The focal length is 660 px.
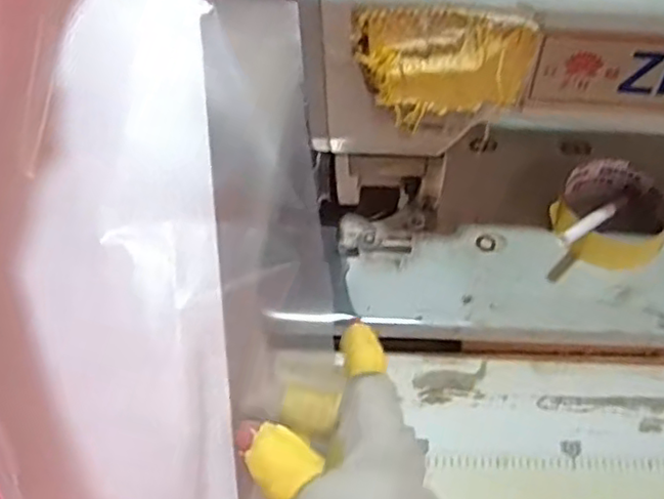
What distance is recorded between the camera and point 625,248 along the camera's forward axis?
1.471 ft

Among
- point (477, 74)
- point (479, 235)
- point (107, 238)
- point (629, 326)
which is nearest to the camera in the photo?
point (107, 238)

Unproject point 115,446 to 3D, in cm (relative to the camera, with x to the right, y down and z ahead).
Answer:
(-9.9, 9.1, 31.5)

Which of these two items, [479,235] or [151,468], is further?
[479,235]

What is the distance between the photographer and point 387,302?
1.453 feet

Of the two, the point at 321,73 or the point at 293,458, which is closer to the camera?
the point at 293,458

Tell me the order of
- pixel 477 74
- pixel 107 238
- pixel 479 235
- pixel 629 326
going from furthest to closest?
pixel 479 235
pixel 629 326
pixel 477 74
pixel 107 238

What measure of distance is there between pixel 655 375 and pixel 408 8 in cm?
31.5

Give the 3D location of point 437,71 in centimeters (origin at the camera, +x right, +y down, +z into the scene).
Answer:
(5.4, -9.0, 33.2)

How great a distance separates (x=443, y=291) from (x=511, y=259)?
5.7 cm

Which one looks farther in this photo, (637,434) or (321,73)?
(637,434)

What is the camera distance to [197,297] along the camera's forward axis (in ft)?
1.01

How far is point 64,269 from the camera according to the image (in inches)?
11.86

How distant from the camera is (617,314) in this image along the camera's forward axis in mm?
430

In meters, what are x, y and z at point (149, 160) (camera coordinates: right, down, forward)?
(-0.080, -0.040, 0.303)

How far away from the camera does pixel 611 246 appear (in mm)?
450

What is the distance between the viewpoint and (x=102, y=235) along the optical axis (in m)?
0.29

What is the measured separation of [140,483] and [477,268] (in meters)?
0.25

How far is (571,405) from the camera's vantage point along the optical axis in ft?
1.46

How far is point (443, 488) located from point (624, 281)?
0.608ft

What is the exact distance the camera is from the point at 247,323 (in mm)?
443

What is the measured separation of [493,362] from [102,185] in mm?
296

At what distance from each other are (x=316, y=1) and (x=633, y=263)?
0.920 ft
